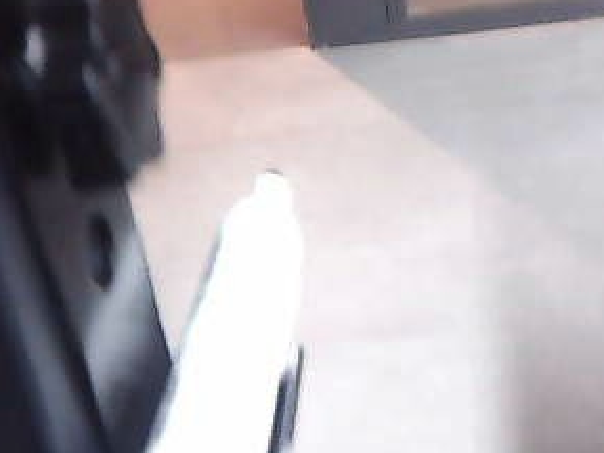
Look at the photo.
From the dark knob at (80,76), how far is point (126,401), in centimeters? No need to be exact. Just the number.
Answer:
4
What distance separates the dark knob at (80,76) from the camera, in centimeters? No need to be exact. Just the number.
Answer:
10
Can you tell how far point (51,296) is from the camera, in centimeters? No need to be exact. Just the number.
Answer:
10
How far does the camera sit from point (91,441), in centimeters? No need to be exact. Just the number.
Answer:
11
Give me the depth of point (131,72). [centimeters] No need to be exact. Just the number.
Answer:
10
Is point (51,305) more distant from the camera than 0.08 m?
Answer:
yes
